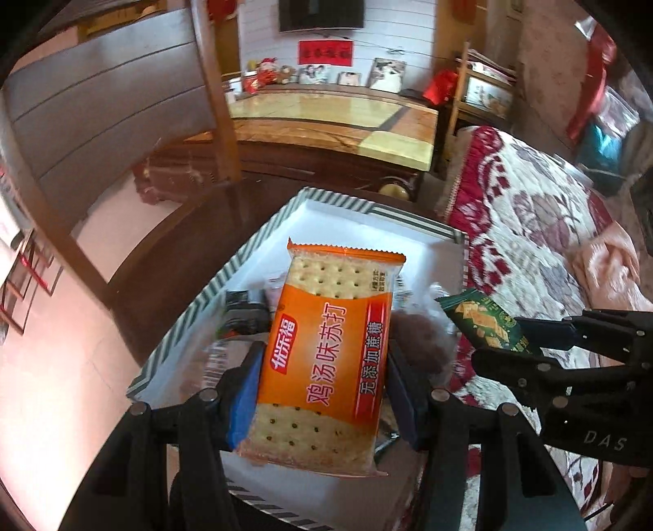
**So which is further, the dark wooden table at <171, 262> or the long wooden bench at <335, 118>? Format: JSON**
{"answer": "long wooden bench"}

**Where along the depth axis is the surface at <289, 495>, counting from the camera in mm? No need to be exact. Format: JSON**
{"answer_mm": 131}

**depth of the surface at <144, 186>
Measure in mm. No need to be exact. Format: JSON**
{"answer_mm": 1044}

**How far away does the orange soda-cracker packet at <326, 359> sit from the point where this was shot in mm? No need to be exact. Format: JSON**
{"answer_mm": 105}

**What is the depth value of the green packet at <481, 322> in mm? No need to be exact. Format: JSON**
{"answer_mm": 129}

